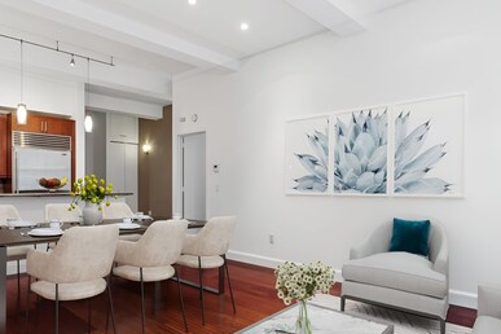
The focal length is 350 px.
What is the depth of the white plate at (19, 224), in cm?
311.5
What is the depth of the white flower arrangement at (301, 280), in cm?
190.0
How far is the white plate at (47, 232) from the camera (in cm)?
273.8
